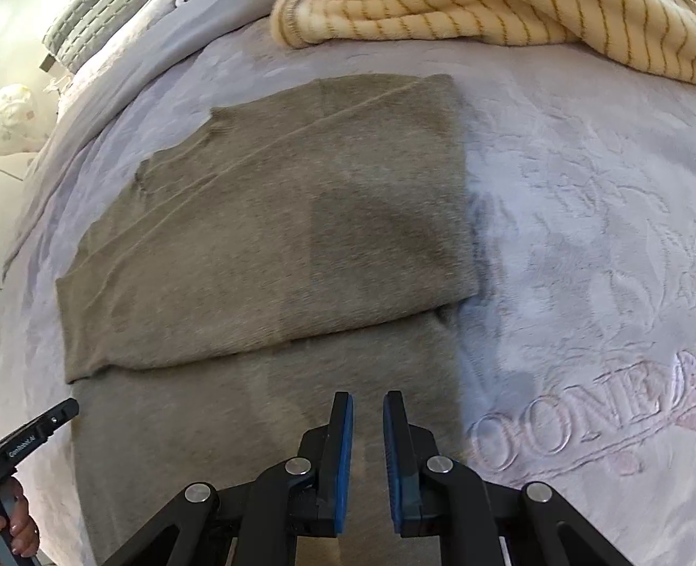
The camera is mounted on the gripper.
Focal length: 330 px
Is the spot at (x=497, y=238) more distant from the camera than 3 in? yes
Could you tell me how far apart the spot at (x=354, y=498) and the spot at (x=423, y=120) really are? 20.6 cm
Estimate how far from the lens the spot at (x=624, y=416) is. Looks like 9.8 cm.
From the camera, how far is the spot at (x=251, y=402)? Approximately 16.7 cm.
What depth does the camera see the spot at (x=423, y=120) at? 17.3 cm.
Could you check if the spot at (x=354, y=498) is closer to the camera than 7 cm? no
